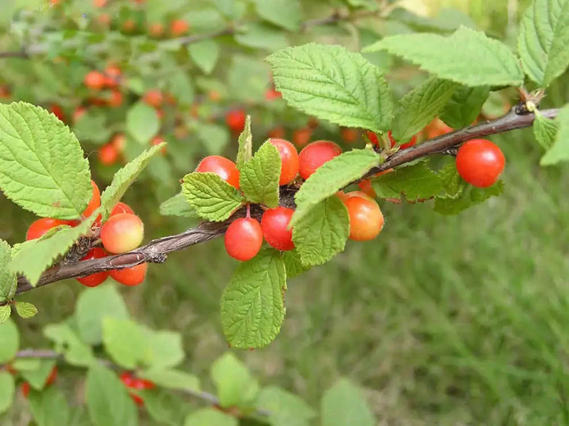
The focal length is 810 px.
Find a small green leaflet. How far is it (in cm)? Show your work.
Pixel: (457, 57)
Opposite edges: (365, 47), (522, 70)
Span in the image = √((522 - 365)² + (70 - 47)²) = 159 px
True span ≈ 3.6 cm
Distance = focal length · true span / span in the image = 810 · 3.6 / 159 = 18.3 cm
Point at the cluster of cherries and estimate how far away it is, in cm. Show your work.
Pixel: (110, 237)
Opposite edges: (41, 218), (147, 264)
Span in the image = √((147 - 41)² + (264 - 218)²) = 116 px
True span ≈ 2.8 cm
Distance = focal length · true span / span in the image = 810 · 2.8 / 116 = 19.6 cm
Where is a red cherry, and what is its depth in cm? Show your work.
Pixel: (480, 162)
Opposite edges: (462, 143), (497, 181)
Span in the image = √((497 - 462)² + (181 - 143)²) = 52 px
True span ≈ 1.2 cm
Distance = focal length · true span / span in the image = 810 · 1.2 / 52 = 18.7 cm
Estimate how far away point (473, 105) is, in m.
0.202
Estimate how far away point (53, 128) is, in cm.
19.2
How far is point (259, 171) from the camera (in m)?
0.188
